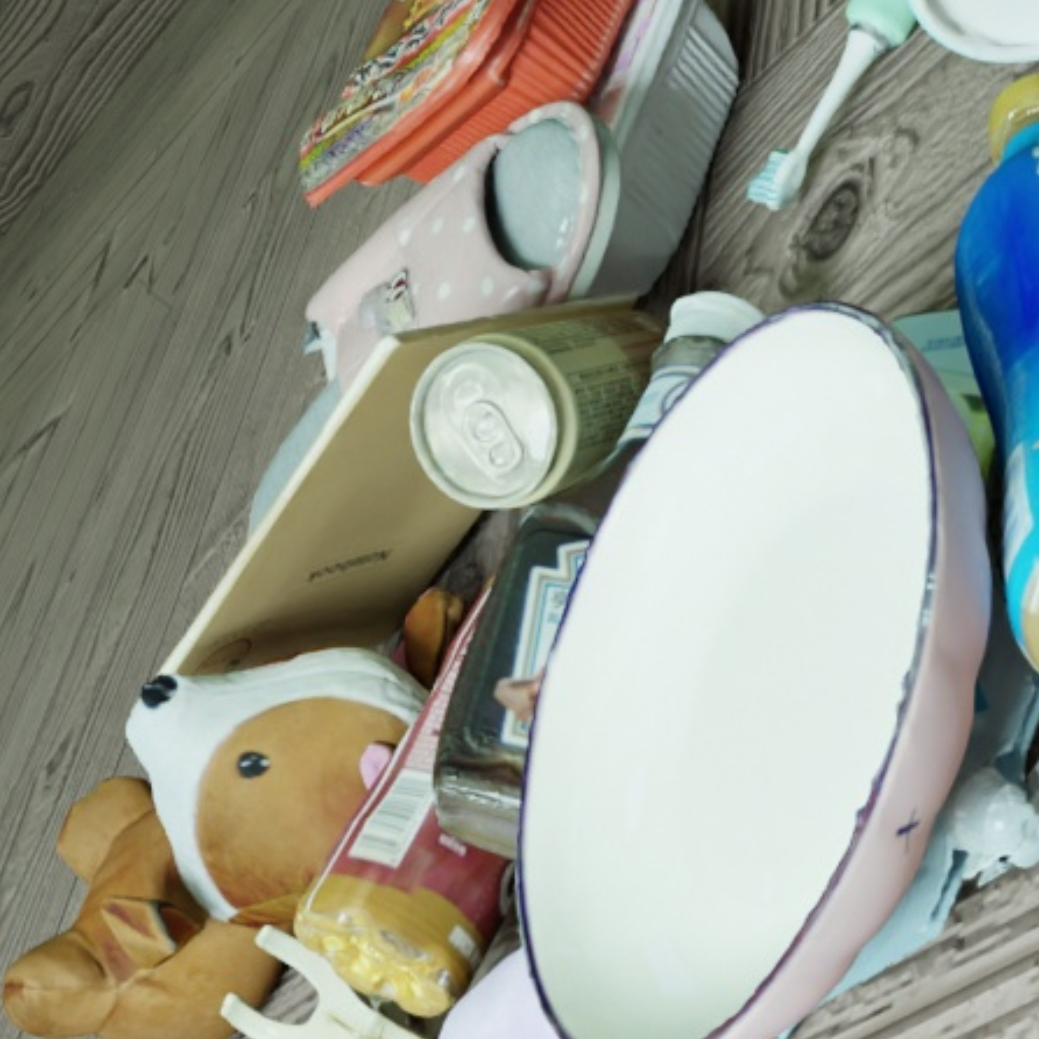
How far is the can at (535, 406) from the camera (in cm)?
74.1
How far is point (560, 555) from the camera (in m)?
0.640
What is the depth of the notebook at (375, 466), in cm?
81.6
